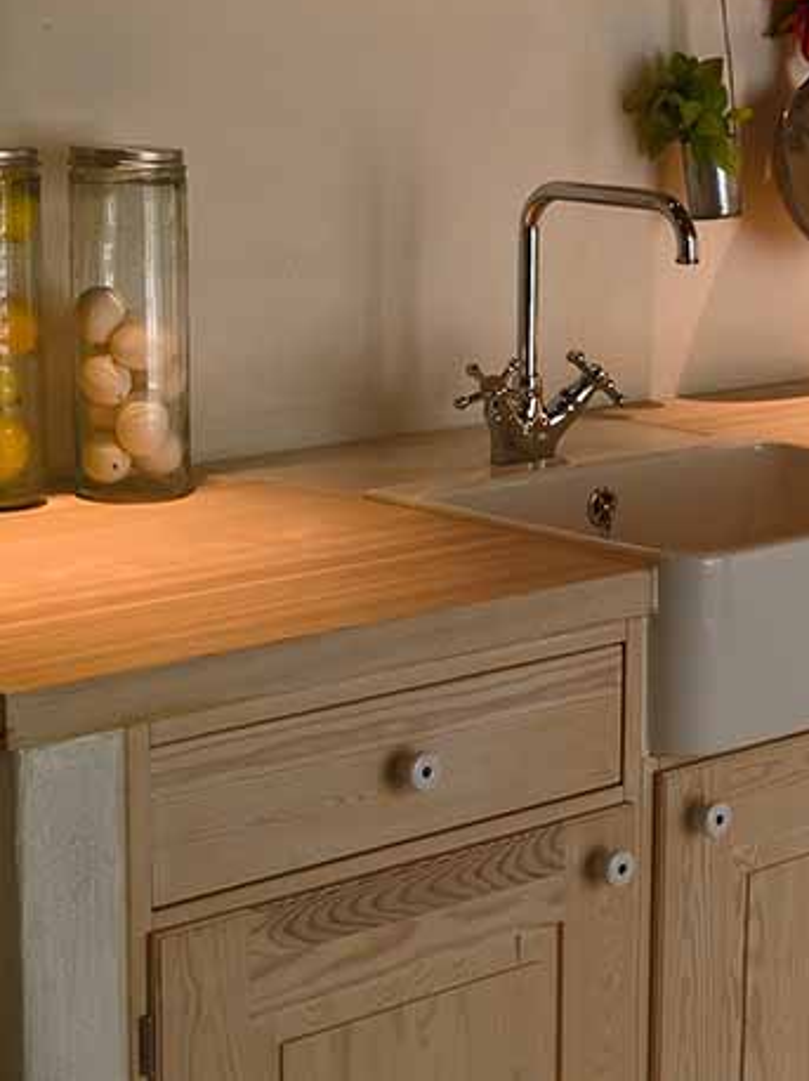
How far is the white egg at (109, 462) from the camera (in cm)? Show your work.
Edges: (81, 462), (131, 462)
Real size ≈ 4.5 cm
Size in pixels = 131 - 81 = 50 px
Focal length ≈ 2610 px
Depth = focal length * real size / size in pixels = 2610 * 4.5 / 50 = 234.9 cm
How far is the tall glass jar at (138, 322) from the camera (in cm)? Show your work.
Edges: (127, 145), (133, 500)
Real size ≈ 31.7 cm
Size in pixels = sqrt((133 - 127)^2 + (500 - 145)^2) = 355 px
Depth = focal length * real size / size in pixels = 2610 * 31.7 / 355 = 233.1 cm
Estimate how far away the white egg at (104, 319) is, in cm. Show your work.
Edges: (101, 286), (101, 346)
Real size ≈ 5.3 cm
Size in pixels = 346 - 286 = 60 px
Depth = focal length * real size / size in pixels = 2610 * 5.3 / 60 = 230.6 cm
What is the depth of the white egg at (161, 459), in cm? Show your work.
Edges: (146, 474), (182, 441)
Real size ≈ 4.4 cm
Size in pixels = sqrt((182 - 146)^2 + (474 - 441)^2) = 49 px
Depth = focal length * real size / size in pixels = 2610 * 4.4 / 49 = 234.4 cm
